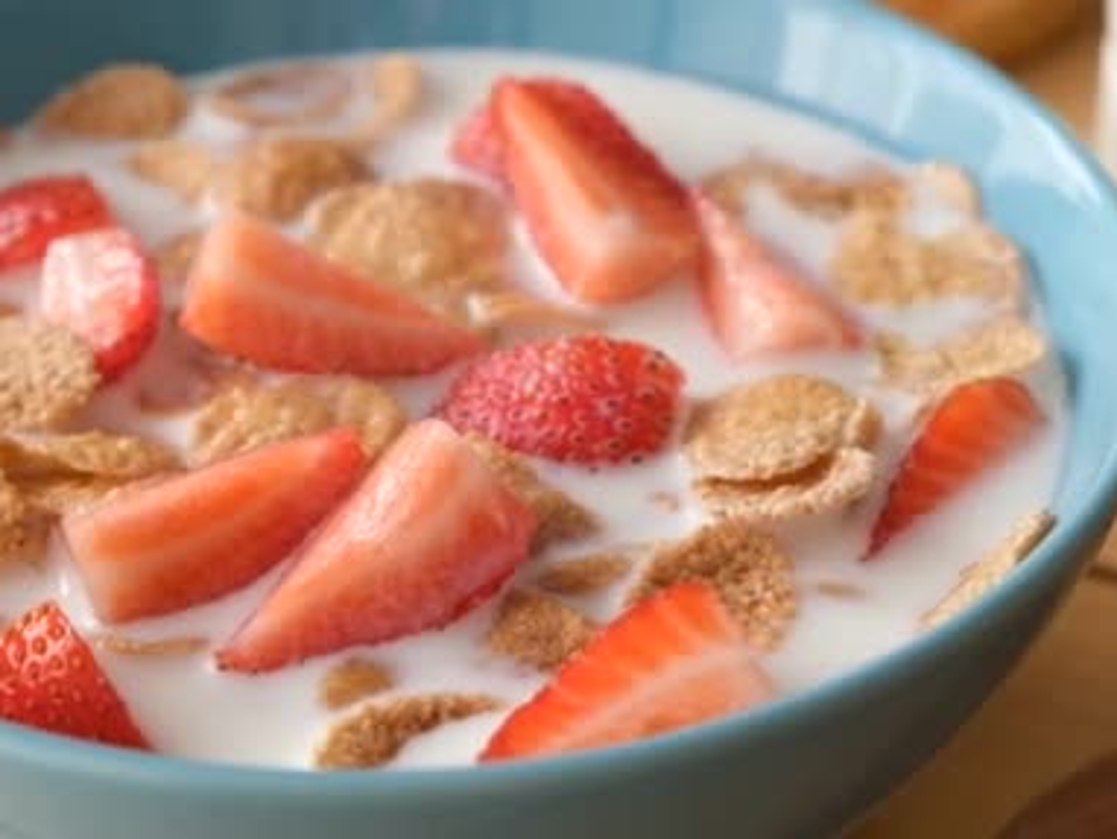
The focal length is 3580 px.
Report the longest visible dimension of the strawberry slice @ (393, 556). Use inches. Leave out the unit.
1.1
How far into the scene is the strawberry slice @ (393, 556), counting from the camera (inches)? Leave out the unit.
12.4
